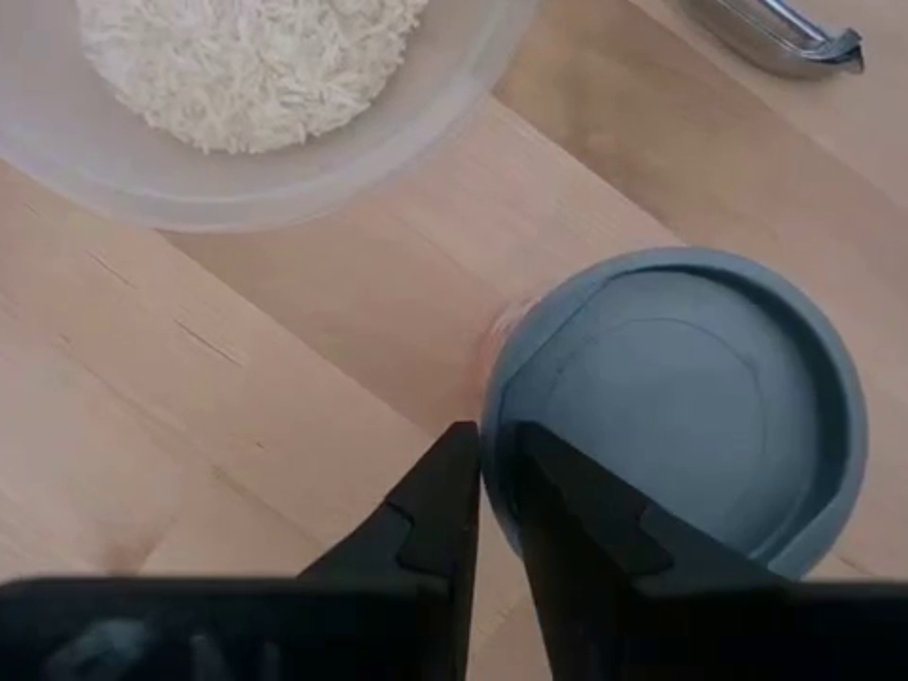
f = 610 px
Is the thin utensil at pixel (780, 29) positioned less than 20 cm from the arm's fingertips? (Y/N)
Y.

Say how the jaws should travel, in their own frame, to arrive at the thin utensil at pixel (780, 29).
Right by 8.8 cm, up by 7.9 cm, forward by 10.5 cm.

